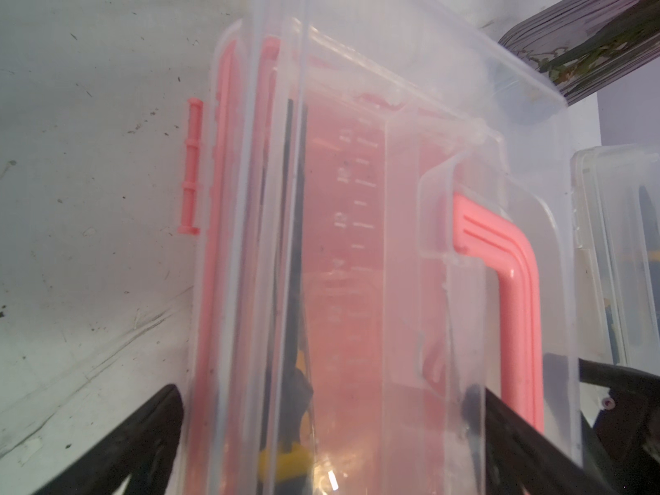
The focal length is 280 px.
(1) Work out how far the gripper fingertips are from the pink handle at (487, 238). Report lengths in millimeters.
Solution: 75
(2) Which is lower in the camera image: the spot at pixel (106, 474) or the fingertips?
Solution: the spot at pixel (106, 474)
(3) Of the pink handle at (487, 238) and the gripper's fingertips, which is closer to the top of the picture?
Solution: the pink handle at (487, 238)
